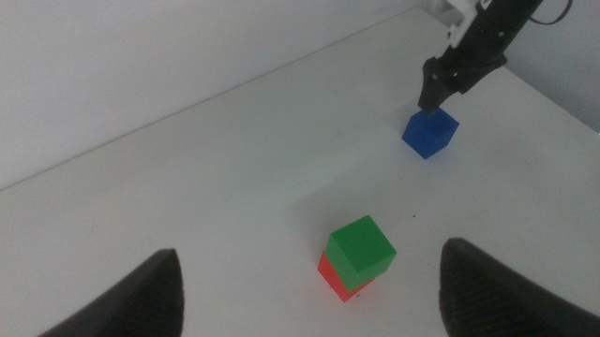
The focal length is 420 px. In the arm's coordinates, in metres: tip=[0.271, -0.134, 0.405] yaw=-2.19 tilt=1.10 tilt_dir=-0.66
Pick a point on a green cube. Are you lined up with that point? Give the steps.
Green cube: pixel (359, 251)
Where the gripper would land if lowered vertically: below the image
Error right in the image ≈ 0.068 m
Error up in the image ≈ 0.160 m
Image right, in the arm's axes = (cos(yaw), sin(yaw)) = (cos(-2.19), sin(-2.19)) = (-0.580, -0.814)
Image up, in the arm's axes = (-sin(yaw), cos(yaw)) = (0.814, -0.580)
Move = error right * image right + error up * image up = 0.068 * (-0.580, -0.814) + 0.160 * (0.814, -0.580) = (0.091, -0.148) m
Goal = tip + move = (0.271, -0.134) + (0.091, -0.148) = (0.362, -0.282) m
Length of the move = sqrt(0.091^2 + (-0.148)^2) = 0.174 m
Lined up (within 0.02 m)? 0.174 >= 0.02, so no
